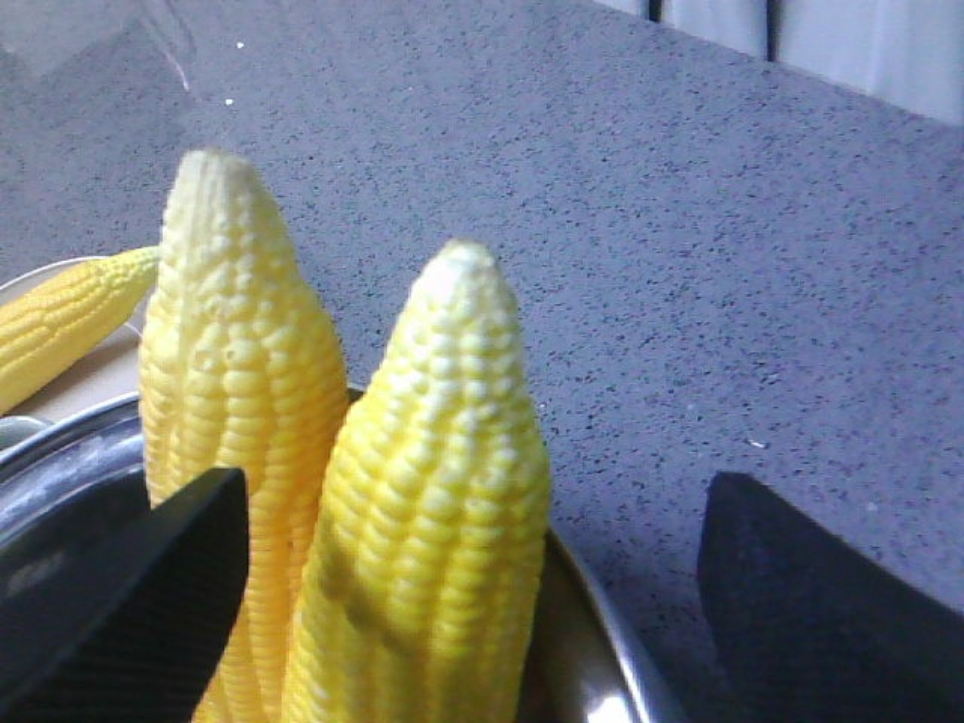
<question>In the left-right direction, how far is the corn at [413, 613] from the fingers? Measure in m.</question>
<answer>For the corn at [413, 613]: 0.012m left.</answer>
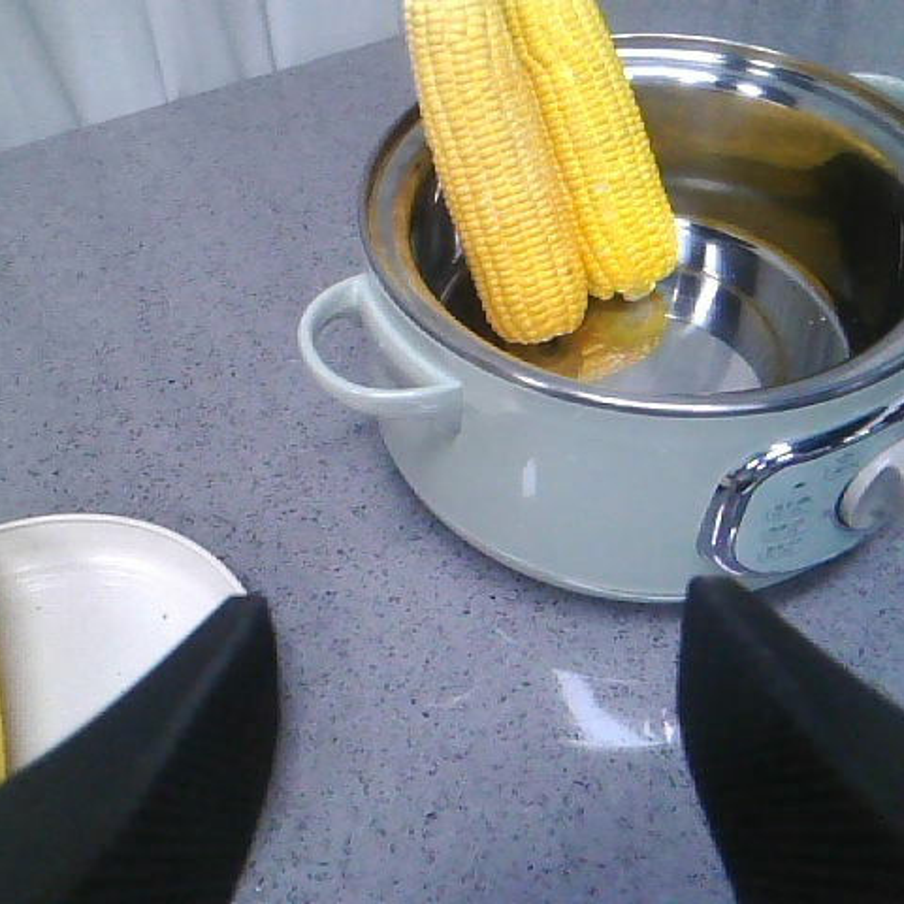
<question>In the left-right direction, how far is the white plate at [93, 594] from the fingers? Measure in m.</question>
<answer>For the white plate at [93, 594]: 0.156m left.</answer>
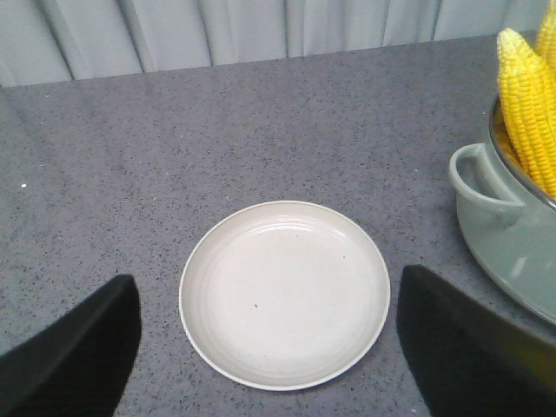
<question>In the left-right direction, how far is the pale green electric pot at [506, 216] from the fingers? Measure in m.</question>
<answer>For the pale green electric pot at [506, 216]: 0.185m right.</answer>
